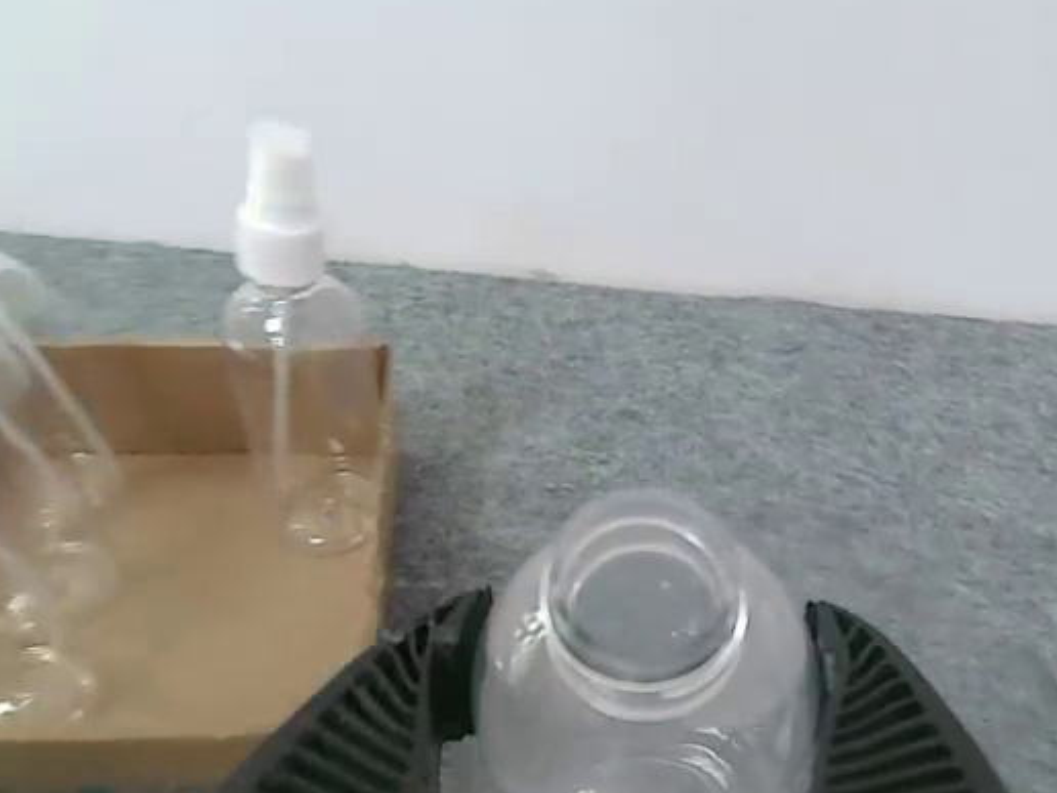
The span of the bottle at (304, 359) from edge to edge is 0.04 meters.
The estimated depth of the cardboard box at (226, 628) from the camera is 0.33 meters.
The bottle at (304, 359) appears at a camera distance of 0.30 meters.
